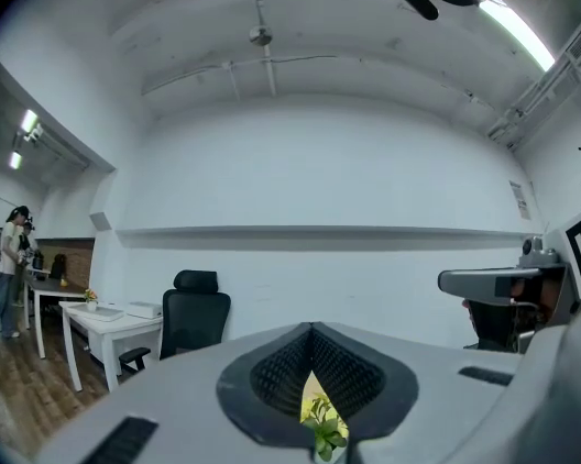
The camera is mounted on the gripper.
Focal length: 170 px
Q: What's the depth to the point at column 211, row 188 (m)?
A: 1.34
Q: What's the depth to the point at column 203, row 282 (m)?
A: 1.15
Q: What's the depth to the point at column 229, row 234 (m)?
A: 1.34
